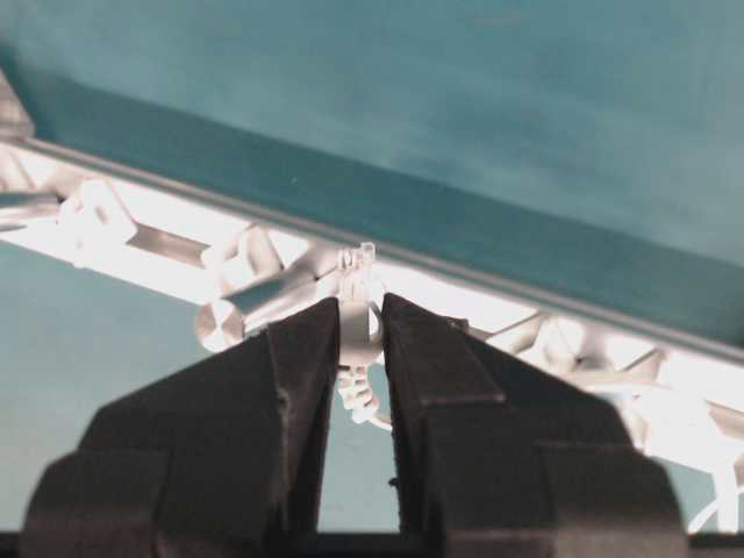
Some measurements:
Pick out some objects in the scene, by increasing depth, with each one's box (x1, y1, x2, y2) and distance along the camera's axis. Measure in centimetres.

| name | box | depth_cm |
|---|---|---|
| metal cylinder | [194, 246, 337, 352] | 16.3 |
| white cable | [687, 486, 744, 534] | 20.7 |
| metal cylinder | [0, 192, 60, 230] | 20.7 |

